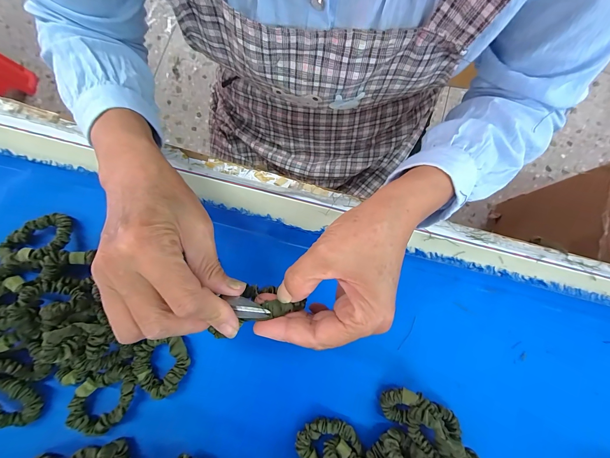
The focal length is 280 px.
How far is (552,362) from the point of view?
0.920 ft

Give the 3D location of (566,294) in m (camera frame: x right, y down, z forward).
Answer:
(0.277, 0.069, 0.292)

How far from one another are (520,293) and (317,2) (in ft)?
1.10

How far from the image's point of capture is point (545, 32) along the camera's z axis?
7.70 inches

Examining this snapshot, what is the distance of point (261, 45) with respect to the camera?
22.9cm

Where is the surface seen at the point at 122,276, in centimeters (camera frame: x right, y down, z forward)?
(-10.8, 2.8, 16.3)

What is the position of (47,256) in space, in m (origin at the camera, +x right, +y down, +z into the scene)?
(-0.265, 0.028, 0.284)

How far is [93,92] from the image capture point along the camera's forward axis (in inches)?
9.34

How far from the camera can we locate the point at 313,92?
0.897 feet

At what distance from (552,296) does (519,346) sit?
0.06 meters

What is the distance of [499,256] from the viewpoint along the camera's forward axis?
301 millimetres

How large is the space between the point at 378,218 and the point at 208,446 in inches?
11.03

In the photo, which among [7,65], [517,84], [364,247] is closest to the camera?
[364,247]

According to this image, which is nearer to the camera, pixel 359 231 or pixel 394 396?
pixel 359 231

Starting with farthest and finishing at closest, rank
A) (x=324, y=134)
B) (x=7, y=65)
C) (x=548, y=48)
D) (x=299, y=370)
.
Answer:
(x=7, y=65) > (x=324, y=134) > (x=299, y=370) > (x=548, y=48)

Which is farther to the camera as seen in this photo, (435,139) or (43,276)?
(43,276)

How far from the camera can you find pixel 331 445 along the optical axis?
0.26 metres

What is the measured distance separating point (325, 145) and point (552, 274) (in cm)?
31.1

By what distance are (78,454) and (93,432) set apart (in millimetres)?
22

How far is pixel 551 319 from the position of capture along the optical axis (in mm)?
287

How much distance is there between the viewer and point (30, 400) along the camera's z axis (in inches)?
10.55

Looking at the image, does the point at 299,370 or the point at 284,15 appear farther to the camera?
the point at 299,370

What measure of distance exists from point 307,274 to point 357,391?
0.18m
